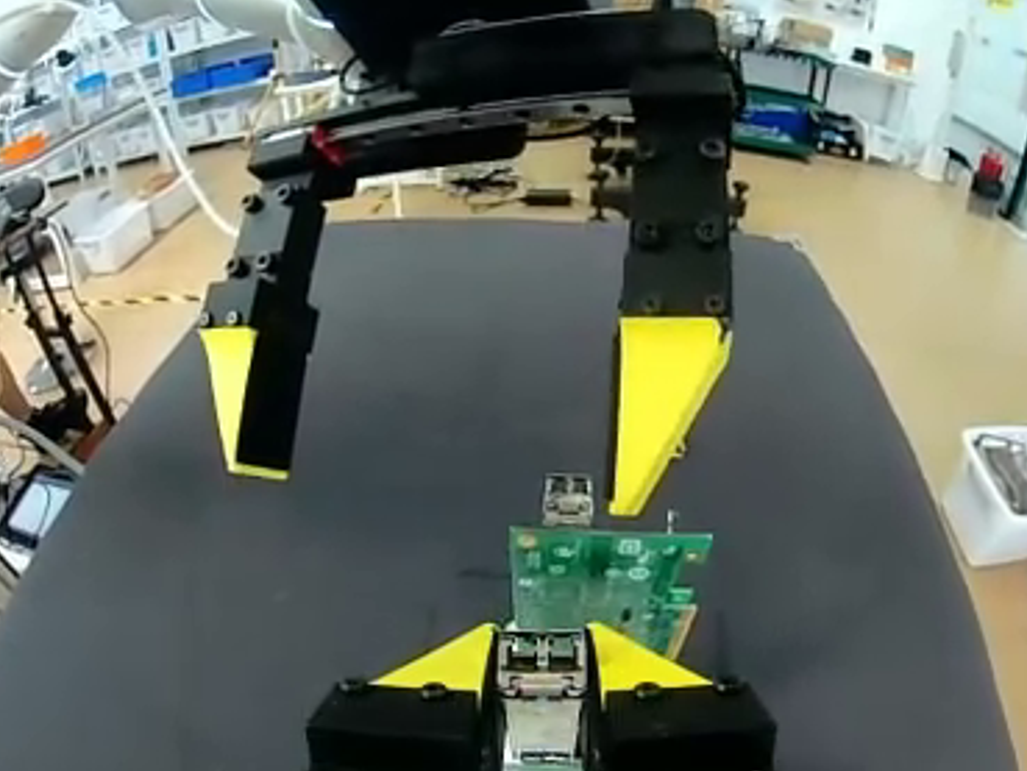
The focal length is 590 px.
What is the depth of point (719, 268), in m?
0.104
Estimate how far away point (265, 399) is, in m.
0.133
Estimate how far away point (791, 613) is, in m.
0.314
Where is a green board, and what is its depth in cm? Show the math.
Pixel: (580, 577)
Edges: (513, 584), (691, 594)
Span in the image = √((691 - 513)² + (594 - 584)²) = 178 px
Actual span ≈ 6.4 cm
Distance from the camera = focal length · actual span / span in the image = 590 · 6.4 / 178 = 21.2 cm
